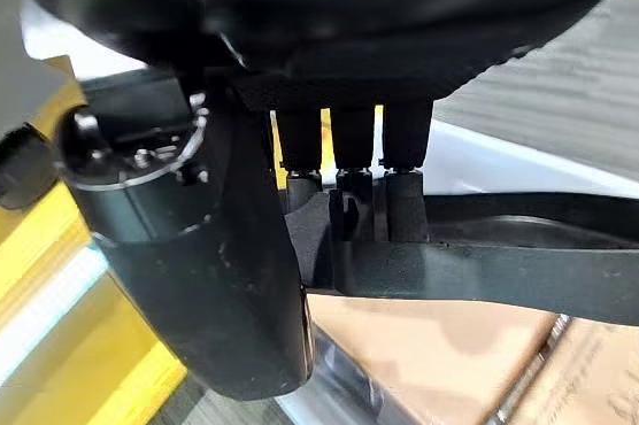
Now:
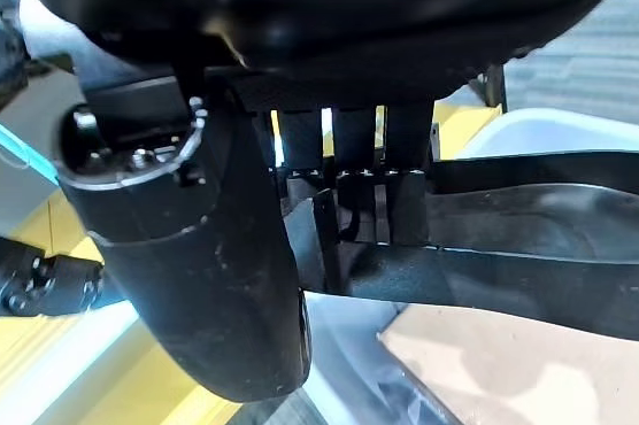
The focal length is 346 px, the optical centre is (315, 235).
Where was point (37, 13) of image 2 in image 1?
on the gripper
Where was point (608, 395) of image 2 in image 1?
[444, 327]
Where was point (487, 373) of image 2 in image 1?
[370, 321]
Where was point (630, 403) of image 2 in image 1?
[456, 330]
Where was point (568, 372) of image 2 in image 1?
[421, 314]
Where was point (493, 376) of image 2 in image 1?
[374, 322]
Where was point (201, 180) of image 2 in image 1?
on the gripper
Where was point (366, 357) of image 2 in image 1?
hidden
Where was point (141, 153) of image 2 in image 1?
on the gripper
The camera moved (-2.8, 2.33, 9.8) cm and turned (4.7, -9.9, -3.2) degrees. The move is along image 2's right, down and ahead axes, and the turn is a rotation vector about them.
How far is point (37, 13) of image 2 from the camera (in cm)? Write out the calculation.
In image 1: it moves with the camera, so can't triangulate
Estimated depth ≈ 4.8 cm
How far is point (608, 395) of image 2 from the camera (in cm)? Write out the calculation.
In image 1: (444, 327)
Lens distortion: small
With the camera's turn undone = (444, 327) rotated by (-4.7, 9.9, 3.2) degrees = (515, 377)
Shift in x = 515 − 608 = -93 px
Pixels from centre = 515 − 315 = 200 px
Depth = (focal length × move right − pixels from centre × move ahead) / shift = (346 × (-2.8) − 200 × 9.8) / (-93) = (-968.8 − 1960) / (-93) = -2928.8 / (-93) = 31.5 cm
